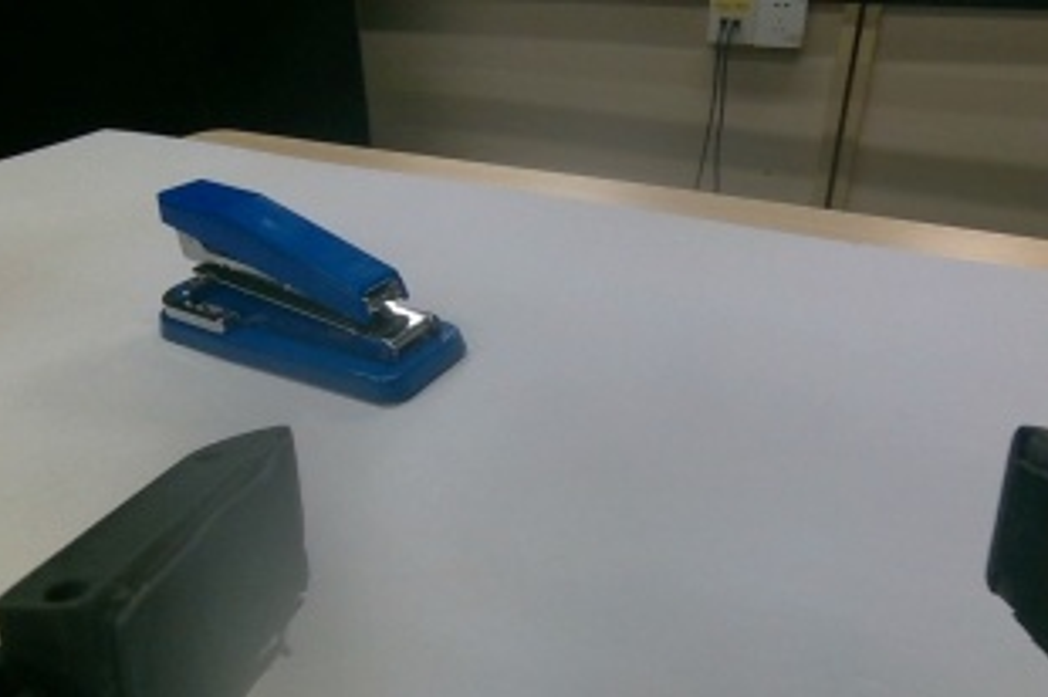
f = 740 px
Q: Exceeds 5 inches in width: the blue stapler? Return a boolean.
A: false
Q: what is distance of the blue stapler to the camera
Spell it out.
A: eleven inches
